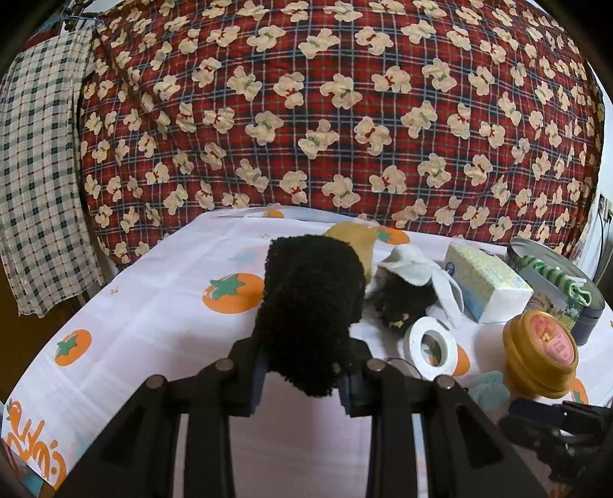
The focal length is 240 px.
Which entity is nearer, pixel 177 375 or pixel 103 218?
pixel 177 375

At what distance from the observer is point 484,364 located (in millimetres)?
169

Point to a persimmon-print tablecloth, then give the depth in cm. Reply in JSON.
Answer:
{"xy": [153, 307], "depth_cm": 24.1}

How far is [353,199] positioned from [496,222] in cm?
38.2

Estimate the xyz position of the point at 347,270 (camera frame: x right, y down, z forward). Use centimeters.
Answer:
(2.3, 0.4, 11.1)

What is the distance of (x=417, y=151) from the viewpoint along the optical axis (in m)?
0.379

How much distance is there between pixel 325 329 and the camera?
8.3 cm

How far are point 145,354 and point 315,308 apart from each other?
197 mm

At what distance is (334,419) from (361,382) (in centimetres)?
10.2

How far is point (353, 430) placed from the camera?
0.135 metres

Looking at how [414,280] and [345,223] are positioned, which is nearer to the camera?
[414,280]

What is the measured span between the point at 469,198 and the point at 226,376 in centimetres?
55.4

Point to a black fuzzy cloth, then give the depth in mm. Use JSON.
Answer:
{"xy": [312, 314], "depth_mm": 85}

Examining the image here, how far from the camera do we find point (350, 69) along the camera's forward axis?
317mm

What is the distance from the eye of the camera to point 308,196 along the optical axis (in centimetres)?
47.8

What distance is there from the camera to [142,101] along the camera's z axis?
39.4cm

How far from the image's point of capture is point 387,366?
0.077 meters

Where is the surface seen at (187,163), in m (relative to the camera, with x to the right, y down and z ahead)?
(-0.281, -0.246, 0.500)

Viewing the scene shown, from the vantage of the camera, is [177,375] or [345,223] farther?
[345,223]
